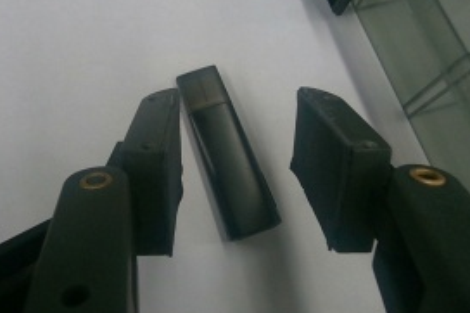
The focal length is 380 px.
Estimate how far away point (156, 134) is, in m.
0.08
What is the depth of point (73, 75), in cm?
14.4
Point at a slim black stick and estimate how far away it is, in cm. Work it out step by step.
Pixel: (227, 154)
Edges: (201, 70), (255, 232)
Apparent span = √((255 − 201)² + (232 − 70)²) = 171 px
Real span ≈ 5.9 cm
Distance from the camera = focal length × real span / apparent span = 380 × 5.9 / 171 = 13.1 cm
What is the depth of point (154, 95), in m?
0.10
